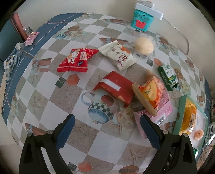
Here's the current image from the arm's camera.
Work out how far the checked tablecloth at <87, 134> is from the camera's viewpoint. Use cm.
about 14.5 cm

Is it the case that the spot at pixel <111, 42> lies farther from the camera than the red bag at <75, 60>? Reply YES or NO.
YES

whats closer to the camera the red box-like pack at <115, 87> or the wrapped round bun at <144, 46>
the red box-like pack

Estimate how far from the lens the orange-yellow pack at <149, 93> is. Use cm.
about 12.1 cm

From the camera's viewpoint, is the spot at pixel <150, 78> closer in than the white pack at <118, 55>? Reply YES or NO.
YES

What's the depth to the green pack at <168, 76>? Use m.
about 0.169 m

